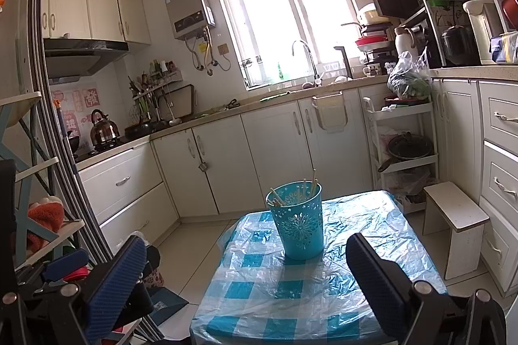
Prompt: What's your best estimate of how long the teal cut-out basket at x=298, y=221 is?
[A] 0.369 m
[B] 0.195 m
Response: [B] 0.195 m

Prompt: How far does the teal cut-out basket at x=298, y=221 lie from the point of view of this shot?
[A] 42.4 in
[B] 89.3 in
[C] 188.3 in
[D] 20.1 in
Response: [D] 20.1 in

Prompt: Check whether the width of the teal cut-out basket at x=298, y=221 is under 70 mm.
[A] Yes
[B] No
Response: [B] No

